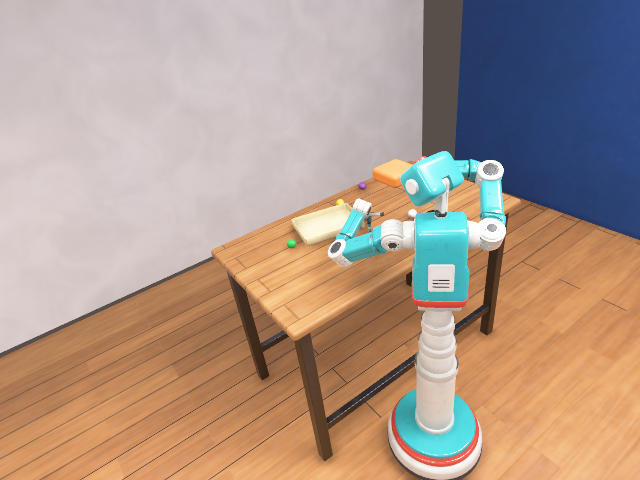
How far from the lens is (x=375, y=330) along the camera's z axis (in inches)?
100.50

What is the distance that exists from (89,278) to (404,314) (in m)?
2.105

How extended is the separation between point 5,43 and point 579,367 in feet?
10.969

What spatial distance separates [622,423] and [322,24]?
3.025 m

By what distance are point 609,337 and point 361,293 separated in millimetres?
1618

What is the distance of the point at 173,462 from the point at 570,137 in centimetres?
319.5

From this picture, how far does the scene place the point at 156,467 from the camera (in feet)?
6.570

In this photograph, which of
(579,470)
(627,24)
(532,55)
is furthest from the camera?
(532,55)

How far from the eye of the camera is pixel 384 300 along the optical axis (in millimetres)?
2759

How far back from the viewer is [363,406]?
213.9cm

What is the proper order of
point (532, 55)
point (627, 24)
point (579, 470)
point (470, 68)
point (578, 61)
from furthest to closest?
1. point (470, 68)
2. point (532, 55)
3. point (578, 61)
4. point (627, 24)
5. point (579, 470)

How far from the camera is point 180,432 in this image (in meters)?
2.141

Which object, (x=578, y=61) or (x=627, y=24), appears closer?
(x=627, y=24)

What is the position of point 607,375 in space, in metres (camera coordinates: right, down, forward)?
(1.410, 0.665, 2.120)

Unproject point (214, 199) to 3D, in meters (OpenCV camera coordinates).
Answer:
(-0.791, -0.304, 3.239)

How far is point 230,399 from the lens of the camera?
226.8 cm

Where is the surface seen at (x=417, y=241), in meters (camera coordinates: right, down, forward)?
(0.299, 0.005, 1.326)

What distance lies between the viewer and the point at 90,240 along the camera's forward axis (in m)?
2.832

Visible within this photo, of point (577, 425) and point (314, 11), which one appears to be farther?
point (314, 11)

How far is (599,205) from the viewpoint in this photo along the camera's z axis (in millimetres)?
3083

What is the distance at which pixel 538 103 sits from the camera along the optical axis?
10.316 ft

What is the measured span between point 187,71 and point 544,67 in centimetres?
242.5
